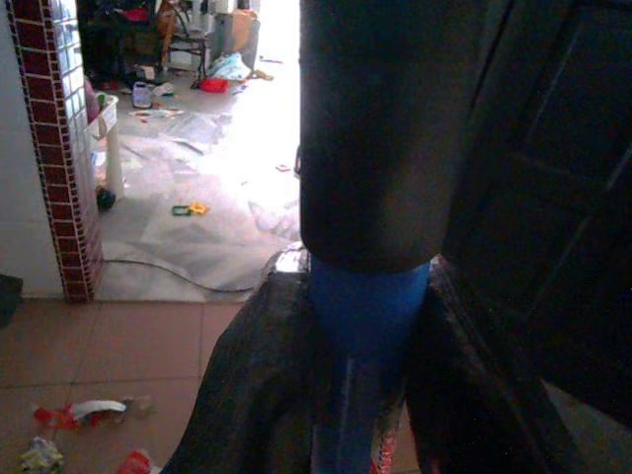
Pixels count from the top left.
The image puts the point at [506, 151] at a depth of 101.4 centimeters.
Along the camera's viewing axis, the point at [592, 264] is 97.3 centimeters out.
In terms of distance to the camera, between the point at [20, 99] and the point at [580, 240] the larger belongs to the point at [580, 240].
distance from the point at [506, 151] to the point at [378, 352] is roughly 107.6 centimeters
